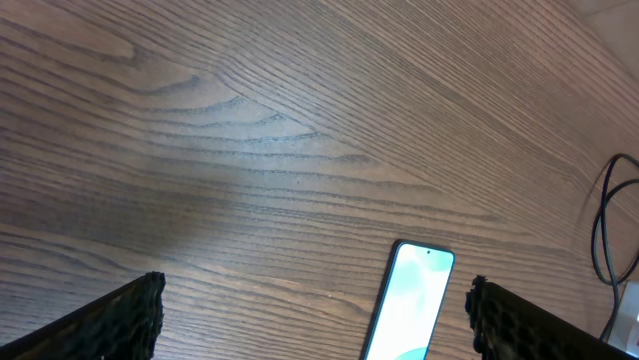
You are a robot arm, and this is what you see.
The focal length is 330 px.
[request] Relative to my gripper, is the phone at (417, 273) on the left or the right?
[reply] right
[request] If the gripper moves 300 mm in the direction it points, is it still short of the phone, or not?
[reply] no
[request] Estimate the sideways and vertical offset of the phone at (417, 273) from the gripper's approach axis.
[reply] right: 93 mm and down: 142 mm
